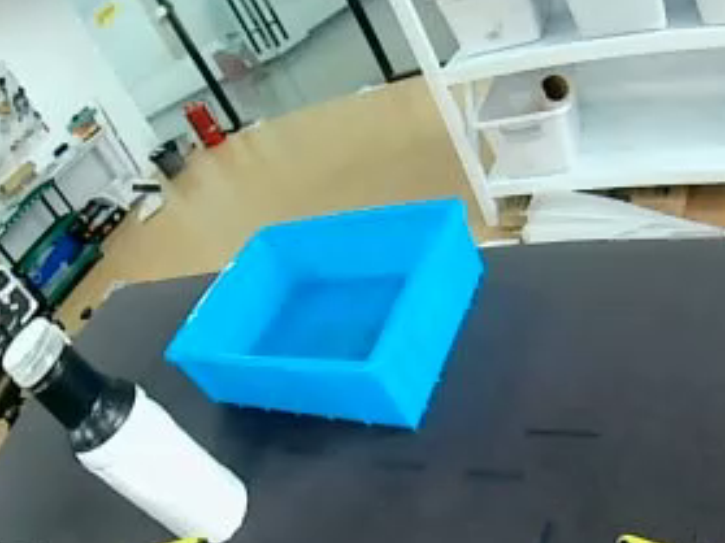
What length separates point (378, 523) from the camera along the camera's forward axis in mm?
312

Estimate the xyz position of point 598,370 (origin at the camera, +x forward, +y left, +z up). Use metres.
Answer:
(0.321, -0.149, -0.060)

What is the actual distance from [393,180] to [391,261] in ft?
6.759

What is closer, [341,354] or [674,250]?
[674,250]

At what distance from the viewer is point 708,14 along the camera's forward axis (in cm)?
102.8

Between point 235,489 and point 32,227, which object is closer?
point 235,489

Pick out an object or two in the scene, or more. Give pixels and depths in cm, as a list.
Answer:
- bottle (133, 435): 29.9 cm

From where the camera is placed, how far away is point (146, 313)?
0.727 metres

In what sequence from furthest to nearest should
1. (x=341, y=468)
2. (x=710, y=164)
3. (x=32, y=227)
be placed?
1. (x=32, y=227)
2. (x=710, y=164)
3. (x=341, y=468)

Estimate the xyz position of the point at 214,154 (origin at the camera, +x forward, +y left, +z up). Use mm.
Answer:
(4395, 1233, 987)

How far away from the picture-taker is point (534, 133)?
59.88 inches

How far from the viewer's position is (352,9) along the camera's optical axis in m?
3.404

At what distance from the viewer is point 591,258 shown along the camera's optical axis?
15.87 inches

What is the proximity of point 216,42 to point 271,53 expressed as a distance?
0.506m

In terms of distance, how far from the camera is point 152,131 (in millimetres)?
4941

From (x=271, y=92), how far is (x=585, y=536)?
14.230 ft

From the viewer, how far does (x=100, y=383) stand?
0.301 m

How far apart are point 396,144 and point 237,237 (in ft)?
3.101
